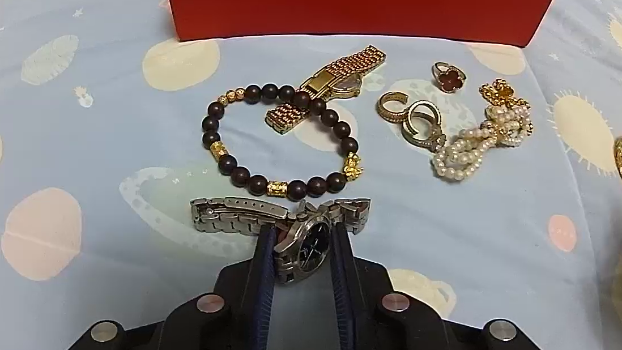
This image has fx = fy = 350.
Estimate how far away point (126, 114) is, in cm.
15.8
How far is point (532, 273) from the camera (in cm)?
12.3
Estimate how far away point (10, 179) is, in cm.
13.2
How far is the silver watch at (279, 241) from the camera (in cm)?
12.3
